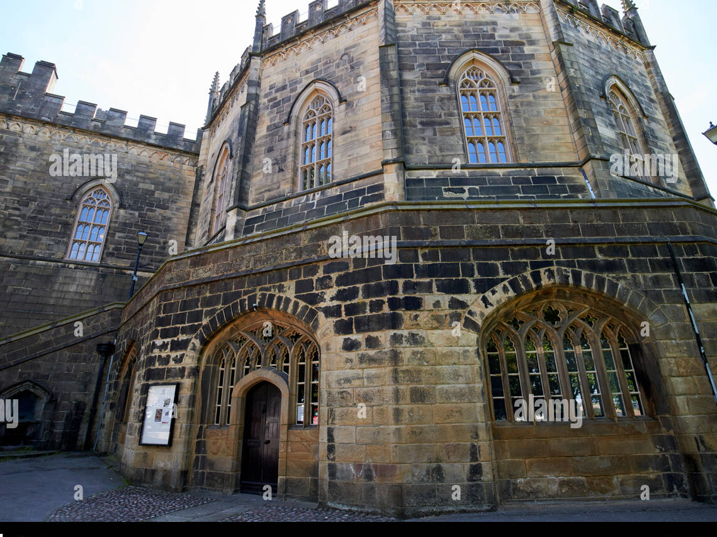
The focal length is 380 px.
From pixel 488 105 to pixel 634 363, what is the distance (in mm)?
7249

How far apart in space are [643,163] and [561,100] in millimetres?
3141

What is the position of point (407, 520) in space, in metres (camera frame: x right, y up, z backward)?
(0.69, -3.53, -5.29)

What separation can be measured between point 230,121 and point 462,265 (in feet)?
40.0

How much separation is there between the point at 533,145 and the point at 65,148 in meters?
19.1

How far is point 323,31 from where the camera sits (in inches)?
495

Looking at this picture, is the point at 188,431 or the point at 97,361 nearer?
the point at 188,431

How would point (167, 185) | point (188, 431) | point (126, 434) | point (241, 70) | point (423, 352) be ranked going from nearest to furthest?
point (423, 352) → point (188, 431) → point (126, 434) → point (241, 70) → point (167, 185)

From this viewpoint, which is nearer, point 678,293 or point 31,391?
point 678,293

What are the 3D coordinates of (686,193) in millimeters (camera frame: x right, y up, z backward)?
(9591, 2190, -11187)

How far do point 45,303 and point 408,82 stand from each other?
15.4 metres

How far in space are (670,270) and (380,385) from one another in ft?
18.1

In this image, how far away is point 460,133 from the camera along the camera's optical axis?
994cm

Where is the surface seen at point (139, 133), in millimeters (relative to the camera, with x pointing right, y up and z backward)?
(-10411, 6400, -18536)

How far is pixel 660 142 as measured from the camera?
1168cm

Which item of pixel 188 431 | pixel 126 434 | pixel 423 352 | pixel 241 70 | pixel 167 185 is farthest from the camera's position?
pixel 167 185

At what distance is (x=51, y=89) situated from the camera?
18265 mm

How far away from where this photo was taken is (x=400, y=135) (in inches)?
372

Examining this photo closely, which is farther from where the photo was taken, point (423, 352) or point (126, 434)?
point (126, 434)

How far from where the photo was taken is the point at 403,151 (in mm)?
9568

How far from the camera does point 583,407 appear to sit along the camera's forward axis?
6444 mm

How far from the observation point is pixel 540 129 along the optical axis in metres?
9.92

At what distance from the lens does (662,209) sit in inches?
284
